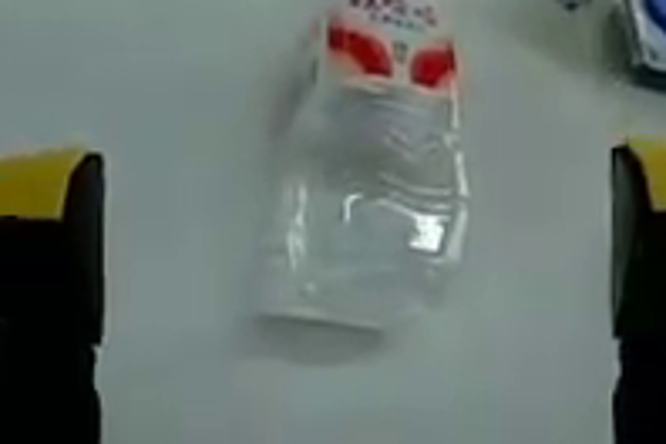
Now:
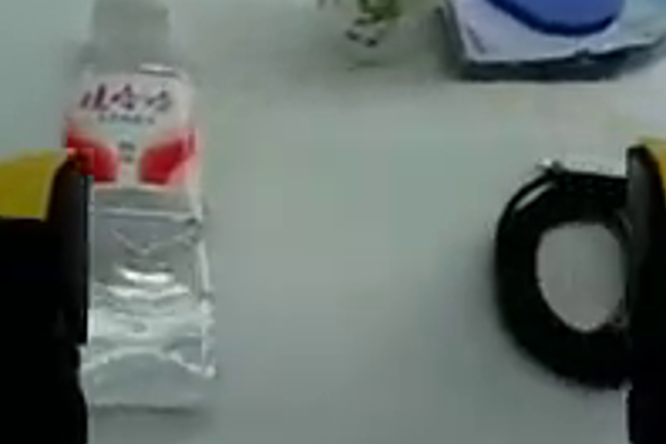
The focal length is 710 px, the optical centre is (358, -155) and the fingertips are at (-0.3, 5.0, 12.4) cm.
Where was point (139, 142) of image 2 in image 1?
[411, 45]
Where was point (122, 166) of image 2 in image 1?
[396, 64]
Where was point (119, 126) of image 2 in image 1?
[392, 27]
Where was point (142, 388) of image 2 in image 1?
[365, 296]
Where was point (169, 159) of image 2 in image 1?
[438, 65]
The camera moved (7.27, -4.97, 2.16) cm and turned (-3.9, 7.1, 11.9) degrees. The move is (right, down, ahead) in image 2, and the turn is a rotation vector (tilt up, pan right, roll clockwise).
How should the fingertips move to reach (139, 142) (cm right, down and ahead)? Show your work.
Same point in image 1: (411, 45)
Lens distortion: too large to triangulate
Depth ≈ 21.3 cm
Right of the camera ≈ -7.3 cm
Down from the camera ≈ 9.9 cm
Offset = (right, down, depth) − fingertips = (-7.3, 9.9, 21.3) − (-0.3, 5.0, 12.4) = (-7.0, 4.9, 8.9) cm
Between the fingers? no
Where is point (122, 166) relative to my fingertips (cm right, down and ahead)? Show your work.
Same point in image 1: (396, 64)
Lens distortion: too large to triangulate
Depth ≈ 20.3 cm
Right of the camera ≈ -7.6 cm
Down from the camera ≈ 10.3 cm
Offset = (right, down, depth) − fingertips = (-7.6, 10.3, 20.3) − (-0.3, 5.0, 12.4) = (-7.3, 5.3, 7.9) cm
Between the fingers? no
